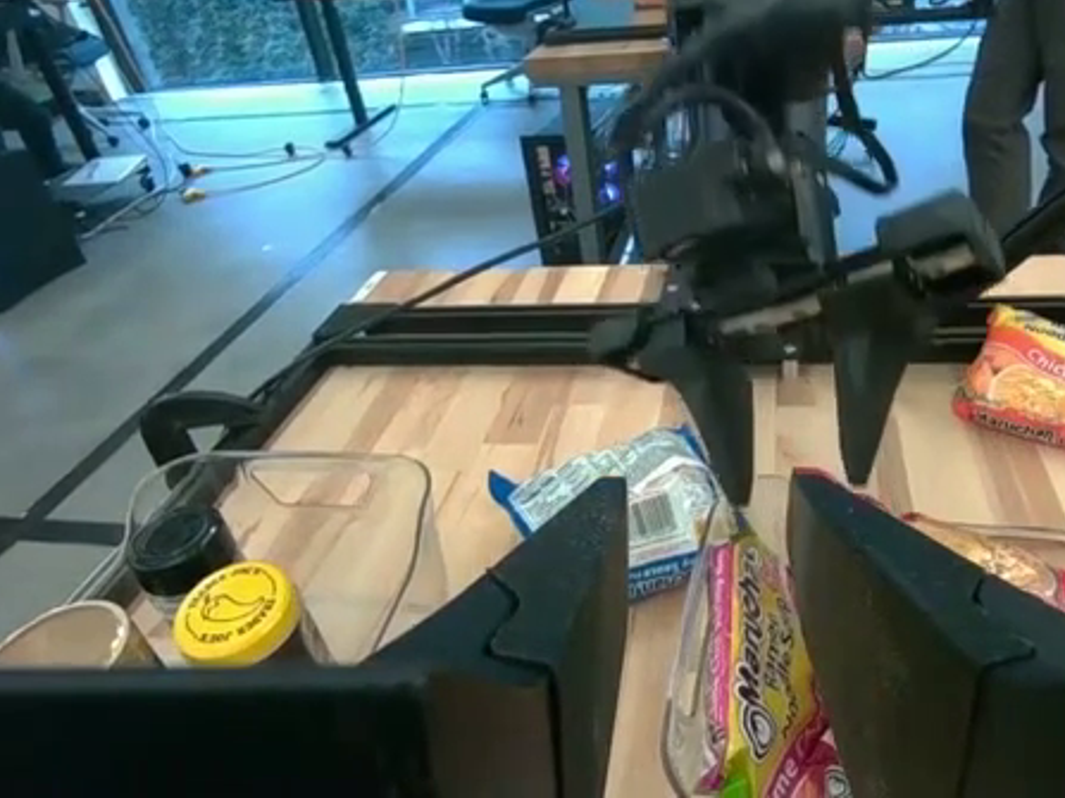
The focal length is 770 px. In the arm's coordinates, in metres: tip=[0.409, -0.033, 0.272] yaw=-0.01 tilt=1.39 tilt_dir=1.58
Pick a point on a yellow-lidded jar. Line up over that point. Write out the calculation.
Yellow-lidded jar: pixel (244, 627)
Where the gripper would land: below the picture
Gap right in the picture ≈ -0.194 m
Gap up in the picture ≈ 0.134 m
Picture right, in the arm's axes = (cos(yaw), sin(yaw)) = (cos(-0.01), sin(-0.01)) = (1.000, -0.010)
Picture up, in the arm's axes = (-sin(yaw), cos(yaw)) = (0.010, 1.000)
Move = gap right × picture right + gap up × picture up = -0.194 × (1.000, -0.010) + 0.134 × (0.010, 1.000) = (-0.193, 0.136) m
Goal = tip + move = (0.409, -0.033) + (-0.193, 0.136) = (0.216, 0.103) m
Length of the move = √((-0.193)² + 0.136²) = 0.236 m
Lined up to begin with (within 0.02 m)? 0.236 ≥ 0.02, so no
